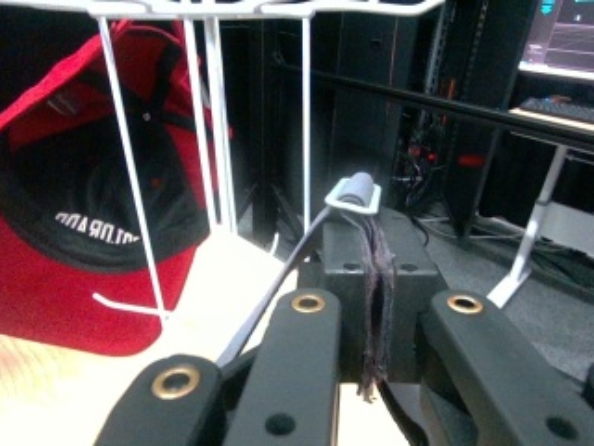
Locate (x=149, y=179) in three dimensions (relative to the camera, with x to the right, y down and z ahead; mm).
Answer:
(-143, -43, 404)

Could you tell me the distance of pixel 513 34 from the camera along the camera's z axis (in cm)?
131.4

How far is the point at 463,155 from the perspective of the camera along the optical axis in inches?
69.91

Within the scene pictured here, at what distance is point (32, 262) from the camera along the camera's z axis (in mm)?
356

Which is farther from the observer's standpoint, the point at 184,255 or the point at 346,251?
the point at 184,255

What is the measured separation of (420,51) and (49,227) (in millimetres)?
1825

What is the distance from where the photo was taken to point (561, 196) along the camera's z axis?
1611 mm

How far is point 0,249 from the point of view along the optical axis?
34.1cm

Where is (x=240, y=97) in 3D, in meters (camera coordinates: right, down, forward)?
(-0.214, -0.482, 1.566)

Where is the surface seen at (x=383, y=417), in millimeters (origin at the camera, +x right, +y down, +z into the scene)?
(97, 218, 446)

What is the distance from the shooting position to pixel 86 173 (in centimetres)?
38.2

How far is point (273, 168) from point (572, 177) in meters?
1.226

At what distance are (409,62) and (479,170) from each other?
0.491m

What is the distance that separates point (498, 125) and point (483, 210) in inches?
48.03

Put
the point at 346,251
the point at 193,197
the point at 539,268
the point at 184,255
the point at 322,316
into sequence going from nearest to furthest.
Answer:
the point at 322,316 < the point at 346,251 < the point at 184,255 < the point at 193,197 < the point at 539,268

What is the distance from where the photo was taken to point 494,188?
2.000 m

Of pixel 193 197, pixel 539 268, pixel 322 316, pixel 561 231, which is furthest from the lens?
pixel 539 268

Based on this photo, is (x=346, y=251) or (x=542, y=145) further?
(x=542, y=145)

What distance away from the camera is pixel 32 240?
1.160ft

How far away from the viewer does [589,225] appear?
4.512 ft

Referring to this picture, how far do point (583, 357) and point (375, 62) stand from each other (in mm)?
1279

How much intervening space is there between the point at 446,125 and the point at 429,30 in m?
0.433

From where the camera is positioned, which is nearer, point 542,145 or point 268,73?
point 268,73
